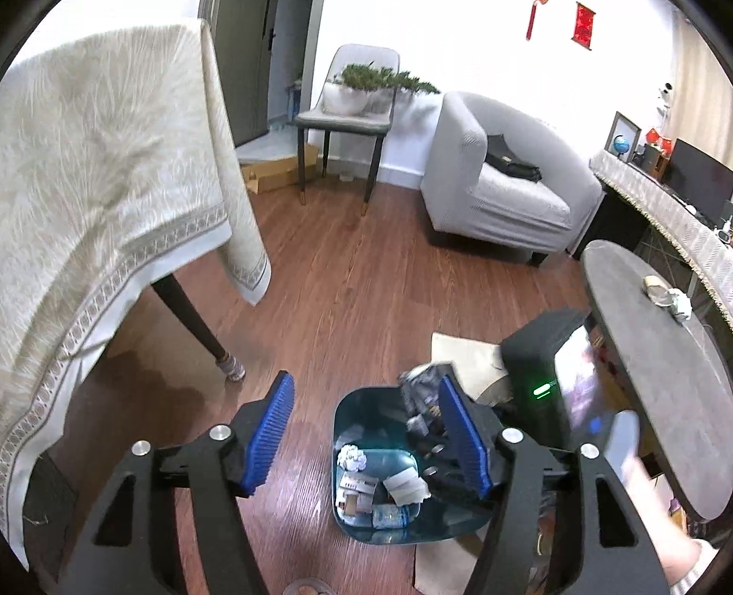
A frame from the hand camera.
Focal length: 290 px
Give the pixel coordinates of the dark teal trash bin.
(352, 403)
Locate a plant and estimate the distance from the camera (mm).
(354, 112), 1089 mm
